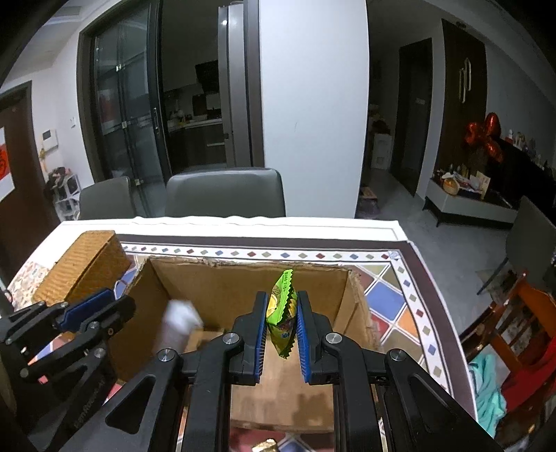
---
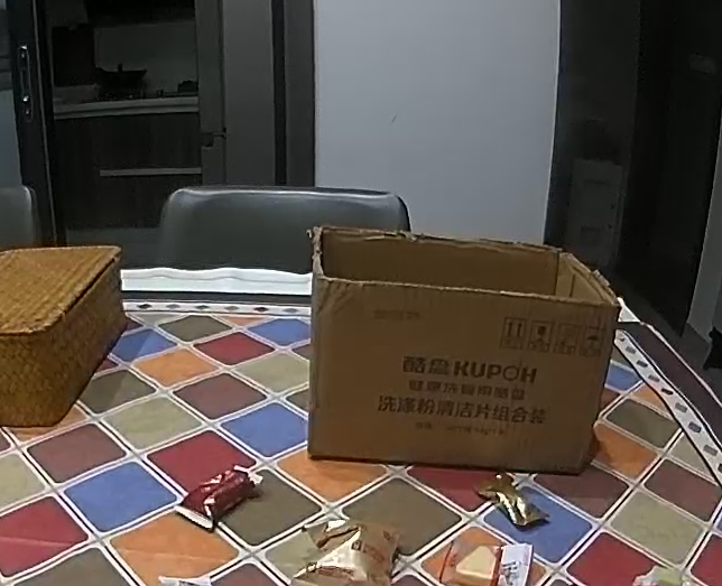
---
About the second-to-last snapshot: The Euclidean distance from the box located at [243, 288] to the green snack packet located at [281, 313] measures 138 millimetres.
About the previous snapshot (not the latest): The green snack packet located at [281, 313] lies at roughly 99 millimetres from the camera.
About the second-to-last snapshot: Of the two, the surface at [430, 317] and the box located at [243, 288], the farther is the surface at [430, 317].
